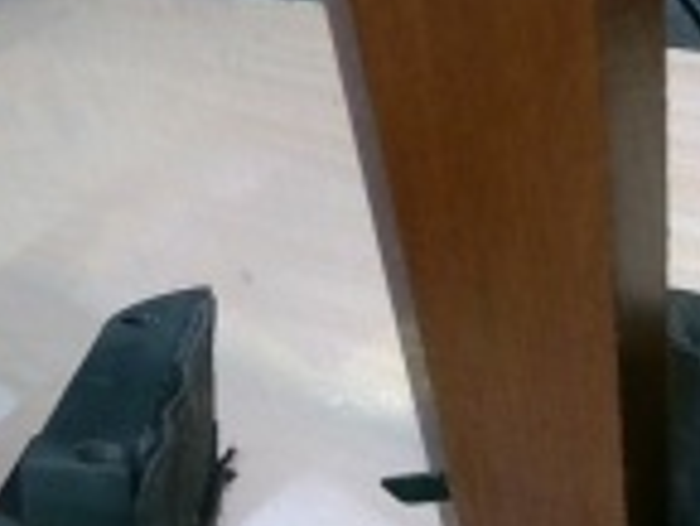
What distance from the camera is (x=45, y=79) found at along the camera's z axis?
9.8 centimetres

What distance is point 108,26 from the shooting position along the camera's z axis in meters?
0.087

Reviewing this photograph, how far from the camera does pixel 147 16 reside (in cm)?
8.3

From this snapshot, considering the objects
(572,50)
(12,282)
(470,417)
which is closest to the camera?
(572,50)

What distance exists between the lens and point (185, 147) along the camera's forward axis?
0.089 meters

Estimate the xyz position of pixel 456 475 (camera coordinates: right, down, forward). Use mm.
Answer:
(9, 18, 86)

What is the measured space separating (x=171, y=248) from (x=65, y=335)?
0.177ft

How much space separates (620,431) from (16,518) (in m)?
0.042

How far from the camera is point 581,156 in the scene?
0.206 ft

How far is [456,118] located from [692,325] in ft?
0.112

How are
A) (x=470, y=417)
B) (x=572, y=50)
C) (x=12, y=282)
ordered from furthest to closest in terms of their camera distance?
(x=12, y=282), (x=470, y=417), (x=572, y=50)

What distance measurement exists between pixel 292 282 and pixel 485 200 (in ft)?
0.081

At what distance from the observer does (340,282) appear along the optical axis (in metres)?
0.084

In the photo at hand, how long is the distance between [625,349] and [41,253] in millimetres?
81

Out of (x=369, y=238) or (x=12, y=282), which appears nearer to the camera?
(x=369, y=238)

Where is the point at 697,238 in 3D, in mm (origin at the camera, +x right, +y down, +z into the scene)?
(114, -8, 347)

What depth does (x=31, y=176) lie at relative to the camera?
114 millimetres

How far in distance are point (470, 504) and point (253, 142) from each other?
0.114 ft

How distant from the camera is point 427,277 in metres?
0.076

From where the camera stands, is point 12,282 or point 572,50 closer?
point 572,50

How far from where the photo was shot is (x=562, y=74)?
0.199 feet

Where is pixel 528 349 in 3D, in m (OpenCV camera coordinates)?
(0.012, 0.006, 0.074)

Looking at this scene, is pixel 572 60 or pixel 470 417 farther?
pixel 470 417
